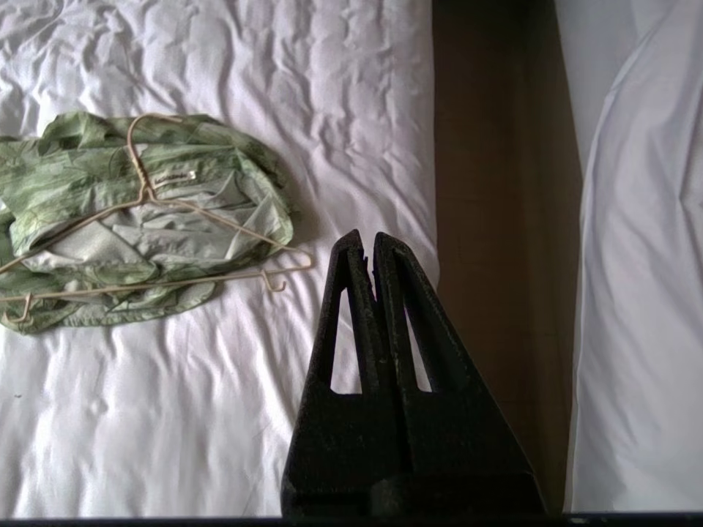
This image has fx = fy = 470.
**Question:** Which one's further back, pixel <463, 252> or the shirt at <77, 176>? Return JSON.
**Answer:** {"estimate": "pixel <463, 252>"}

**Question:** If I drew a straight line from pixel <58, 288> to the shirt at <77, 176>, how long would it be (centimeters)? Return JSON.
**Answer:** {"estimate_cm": 13.5}

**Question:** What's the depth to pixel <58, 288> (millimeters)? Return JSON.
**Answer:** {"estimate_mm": 535}

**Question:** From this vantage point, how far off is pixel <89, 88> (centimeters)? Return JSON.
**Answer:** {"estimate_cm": 62.7}

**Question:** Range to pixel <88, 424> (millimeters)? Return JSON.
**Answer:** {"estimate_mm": 522}

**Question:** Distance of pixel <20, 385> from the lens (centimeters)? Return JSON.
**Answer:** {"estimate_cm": 51.4}

